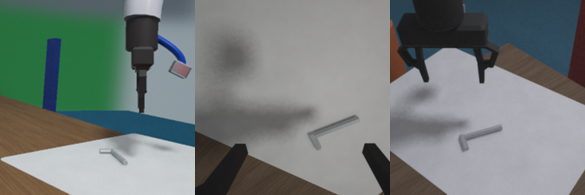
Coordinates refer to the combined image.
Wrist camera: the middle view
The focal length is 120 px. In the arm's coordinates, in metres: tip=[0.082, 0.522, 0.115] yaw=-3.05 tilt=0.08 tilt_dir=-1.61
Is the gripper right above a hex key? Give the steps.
Hex key: pixel (330, 129)
Spot straight below the gripper: (304, 104)
Offset right in the picture ≈ 0.037 m
Offset up in the picture ≈ -0.035 m
Picture right, in the arm's axes = (cos(yaw), sin(yaw)) = (cos(-3.05), sin(-3.05)) = (-0.996, -0.091)
Picture up, in the arm's axes = (-sin(yaw), cos(yaw)) = (0.091, -0.996)
Move = offset right · picture right + offset up · picture up = 0.037 · (-0.996, -0.091) + (-0.035) · (0.091, -0.996) = (-0.040, 0.031) m
Goal = tip + move = (0.082, 0.522) + (-0.040, 0.031) = (0.042, 0.553) m
Length of the move = √((-0.040)² + 0.031²) = 0.051 m
Lined up (within 0.02 m)? 0.051 ≥ 0.02, so no
